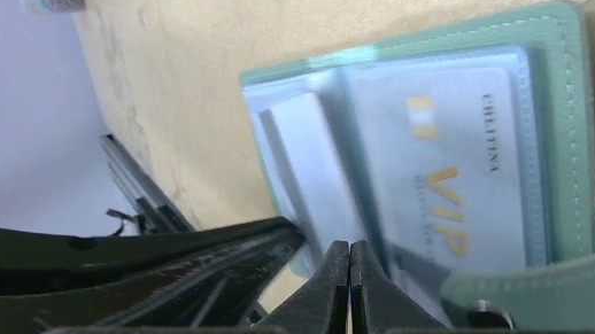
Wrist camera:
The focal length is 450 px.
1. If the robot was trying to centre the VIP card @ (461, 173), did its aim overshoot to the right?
no
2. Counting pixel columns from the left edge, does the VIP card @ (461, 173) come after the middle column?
yes
